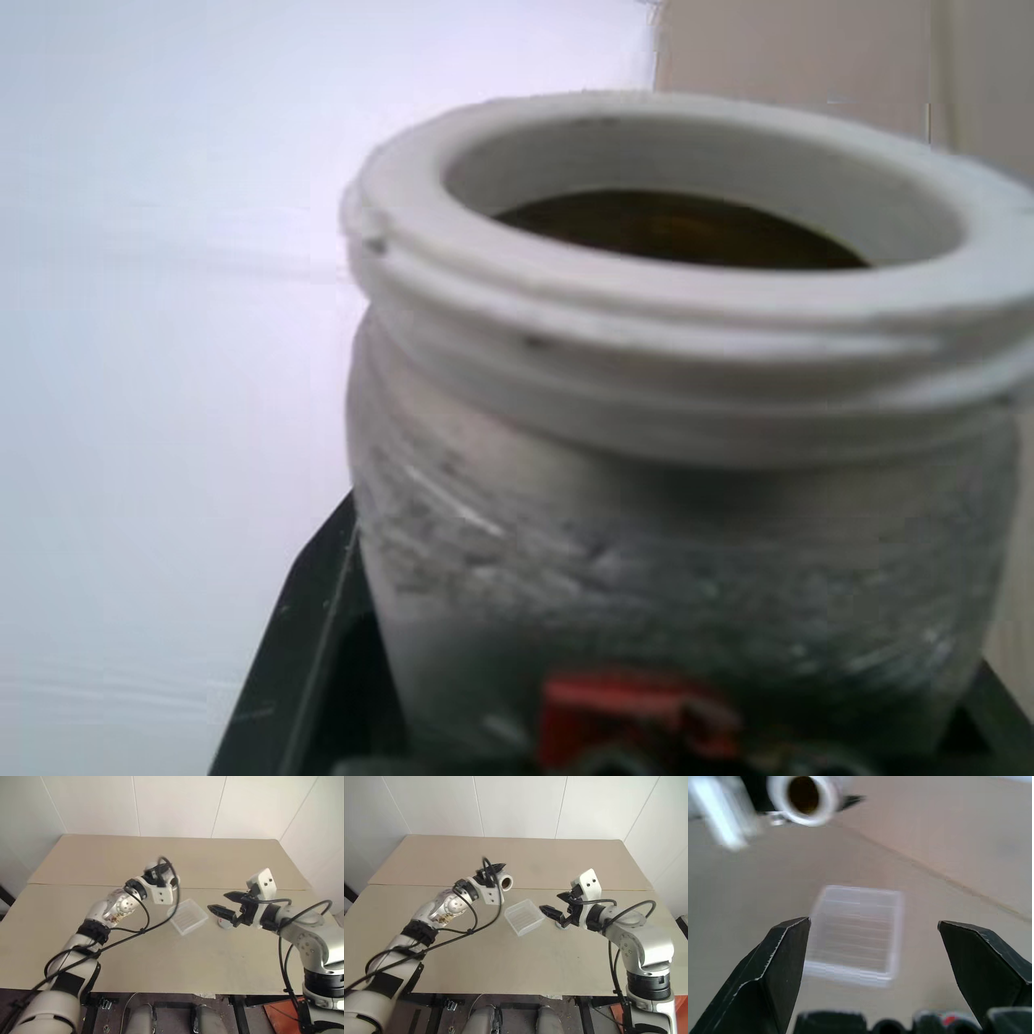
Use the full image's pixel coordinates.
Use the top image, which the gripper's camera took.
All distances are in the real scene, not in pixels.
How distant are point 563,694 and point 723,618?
0.02 metres

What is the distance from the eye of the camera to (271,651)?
0.06 metres

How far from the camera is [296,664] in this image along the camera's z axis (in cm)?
6.0

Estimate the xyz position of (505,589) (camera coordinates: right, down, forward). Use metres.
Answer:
(-0.001, 0.019, 0.061)

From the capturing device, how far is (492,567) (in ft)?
0.20

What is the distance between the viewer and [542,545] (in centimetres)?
6.4

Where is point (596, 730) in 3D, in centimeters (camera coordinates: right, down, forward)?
(0.7, 2.8, 5.3)

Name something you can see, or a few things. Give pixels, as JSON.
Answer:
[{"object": "jar", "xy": [679, 483]}]

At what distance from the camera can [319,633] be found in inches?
2.42

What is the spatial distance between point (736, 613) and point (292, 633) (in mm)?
43

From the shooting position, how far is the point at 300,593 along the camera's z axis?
2.72 inches

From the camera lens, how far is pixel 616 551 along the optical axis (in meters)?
0.06

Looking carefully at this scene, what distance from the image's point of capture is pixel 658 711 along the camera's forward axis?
0.05 meters
